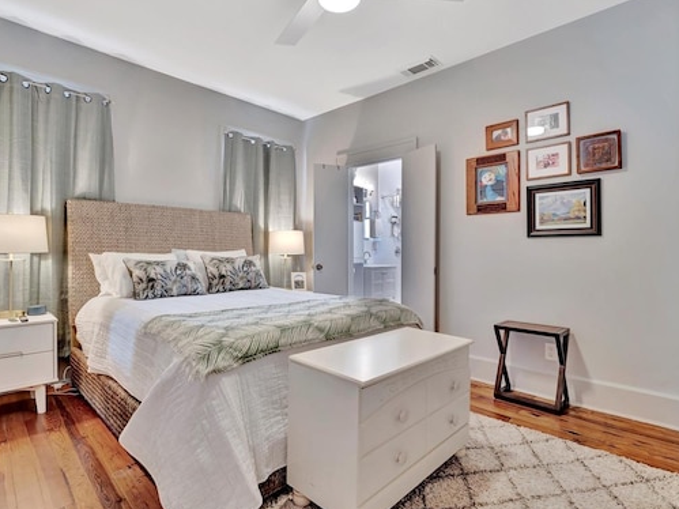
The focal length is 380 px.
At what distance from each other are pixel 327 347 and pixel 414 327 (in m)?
0.89

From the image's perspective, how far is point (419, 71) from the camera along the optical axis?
3493mm

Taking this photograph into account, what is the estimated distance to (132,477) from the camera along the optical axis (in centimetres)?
181

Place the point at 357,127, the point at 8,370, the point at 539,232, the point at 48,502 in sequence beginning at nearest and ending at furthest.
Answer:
1. the point at 48,502
2. the point at 8,370
3. the point at 539,232
4. the point at 357,127

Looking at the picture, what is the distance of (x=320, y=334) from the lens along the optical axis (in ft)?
6.27

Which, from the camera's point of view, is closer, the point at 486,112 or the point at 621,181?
the point at 621,181

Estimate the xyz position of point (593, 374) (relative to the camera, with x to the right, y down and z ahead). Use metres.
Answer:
(1.77, 0.84, 2.69)

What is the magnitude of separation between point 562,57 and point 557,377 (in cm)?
236

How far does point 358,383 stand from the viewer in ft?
4.41

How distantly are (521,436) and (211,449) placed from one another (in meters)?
1.77

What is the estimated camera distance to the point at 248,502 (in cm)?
145

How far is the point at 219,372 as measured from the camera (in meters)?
1.50

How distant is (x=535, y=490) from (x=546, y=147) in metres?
2.32

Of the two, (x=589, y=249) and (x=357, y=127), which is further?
(x=357, y=127)

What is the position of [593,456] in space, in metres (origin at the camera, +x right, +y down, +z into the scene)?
(1.34, 1.06, 2.03)

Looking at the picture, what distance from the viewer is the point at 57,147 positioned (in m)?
2.96

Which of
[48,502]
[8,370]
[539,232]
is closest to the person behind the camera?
[48,502]

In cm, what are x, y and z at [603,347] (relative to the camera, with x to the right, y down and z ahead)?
(182, 64, 265)

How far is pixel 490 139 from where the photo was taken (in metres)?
3.20

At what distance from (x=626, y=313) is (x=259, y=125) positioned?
12.8 feet

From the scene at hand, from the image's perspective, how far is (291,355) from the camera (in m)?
1.67

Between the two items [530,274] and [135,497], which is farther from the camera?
[530,274]

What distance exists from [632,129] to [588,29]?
2.63ft
